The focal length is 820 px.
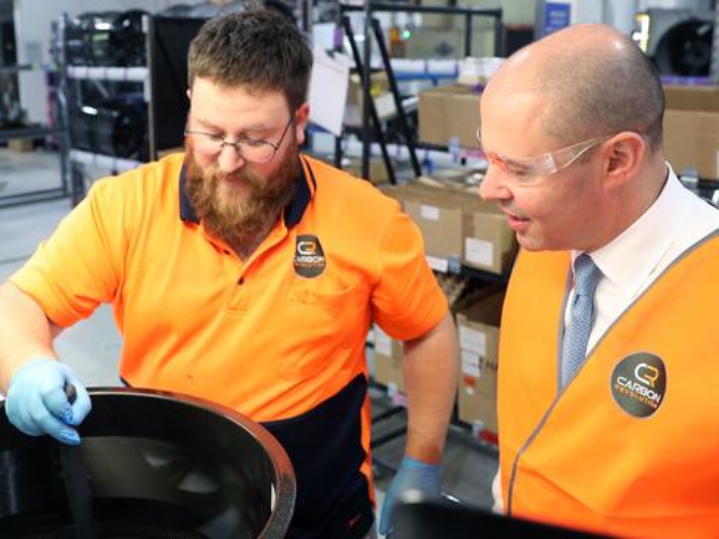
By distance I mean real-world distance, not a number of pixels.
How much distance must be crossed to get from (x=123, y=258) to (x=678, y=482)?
1022mm

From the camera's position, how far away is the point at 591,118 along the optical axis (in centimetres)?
109

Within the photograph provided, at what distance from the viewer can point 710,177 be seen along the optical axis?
9.32 feet

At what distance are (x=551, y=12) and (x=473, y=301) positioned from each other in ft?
4.36

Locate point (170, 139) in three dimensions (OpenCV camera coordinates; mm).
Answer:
(-870, -599, 3763)

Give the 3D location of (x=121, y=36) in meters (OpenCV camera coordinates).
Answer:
(-1.80, -1.76, 6.18)

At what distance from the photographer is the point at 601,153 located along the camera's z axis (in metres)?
1.12

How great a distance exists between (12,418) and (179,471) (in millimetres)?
242

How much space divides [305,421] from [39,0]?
38.2ft

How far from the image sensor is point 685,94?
3115 millimetres

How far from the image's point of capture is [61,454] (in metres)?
1.17

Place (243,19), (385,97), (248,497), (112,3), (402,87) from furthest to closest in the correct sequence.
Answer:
(112,3) → (402,87) → (385,97) → (243,19) → (248,497)

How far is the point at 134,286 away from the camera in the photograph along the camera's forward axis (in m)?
1.54

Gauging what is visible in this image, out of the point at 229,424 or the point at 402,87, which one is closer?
the point at 229,424

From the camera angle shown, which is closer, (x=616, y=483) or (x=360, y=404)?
(x=616, y=483)

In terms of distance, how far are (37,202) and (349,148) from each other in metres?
4.13

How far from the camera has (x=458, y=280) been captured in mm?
3463

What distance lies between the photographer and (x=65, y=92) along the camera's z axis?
23.3 feet

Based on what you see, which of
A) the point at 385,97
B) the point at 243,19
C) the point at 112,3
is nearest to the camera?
the point at 243,19

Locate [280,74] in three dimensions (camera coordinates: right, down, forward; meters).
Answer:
(-0.14, -0.35, 1.46)

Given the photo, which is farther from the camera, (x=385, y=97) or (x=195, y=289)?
(x=385, y=97)

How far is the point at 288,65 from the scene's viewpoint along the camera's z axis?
1.48 m

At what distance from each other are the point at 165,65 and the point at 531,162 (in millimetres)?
2772
